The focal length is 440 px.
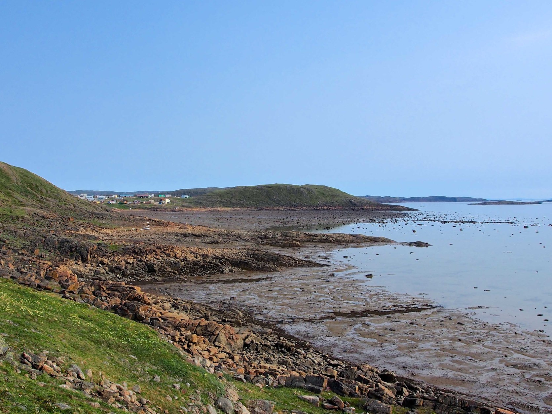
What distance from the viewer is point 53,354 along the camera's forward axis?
1168 centimetres

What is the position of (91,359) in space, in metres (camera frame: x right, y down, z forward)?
(-5.51, 4.59, 12.50)

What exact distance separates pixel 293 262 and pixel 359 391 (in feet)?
102

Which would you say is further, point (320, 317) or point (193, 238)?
point (193, 238)

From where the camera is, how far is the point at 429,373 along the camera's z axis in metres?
20.2

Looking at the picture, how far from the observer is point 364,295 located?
34.0 meters

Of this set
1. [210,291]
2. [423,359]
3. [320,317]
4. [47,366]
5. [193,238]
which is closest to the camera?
[47,366]

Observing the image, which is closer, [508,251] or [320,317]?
[320,317]

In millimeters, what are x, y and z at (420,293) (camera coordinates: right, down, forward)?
(10979, 6738, 35509)

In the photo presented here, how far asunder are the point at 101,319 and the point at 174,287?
17577 mm

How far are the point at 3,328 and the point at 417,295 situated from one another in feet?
97.1

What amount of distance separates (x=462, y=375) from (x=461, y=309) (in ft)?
39.5

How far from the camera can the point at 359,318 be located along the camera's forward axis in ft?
92.2

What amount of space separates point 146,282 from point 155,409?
25049mm

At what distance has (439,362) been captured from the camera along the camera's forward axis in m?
21.6

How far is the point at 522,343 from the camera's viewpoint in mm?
24799

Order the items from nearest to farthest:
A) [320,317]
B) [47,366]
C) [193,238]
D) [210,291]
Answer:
[47,366]
[320,317]
[210,291]
[193,238]

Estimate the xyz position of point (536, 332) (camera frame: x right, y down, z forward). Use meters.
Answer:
(14.63, 7.16, 26.85)

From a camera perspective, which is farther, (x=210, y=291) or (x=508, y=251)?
(x=508, y=251)

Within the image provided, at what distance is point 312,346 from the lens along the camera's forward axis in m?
22.4

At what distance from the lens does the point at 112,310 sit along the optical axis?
2120 cm

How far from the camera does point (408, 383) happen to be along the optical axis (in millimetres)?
17944

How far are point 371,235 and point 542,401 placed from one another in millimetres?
61168
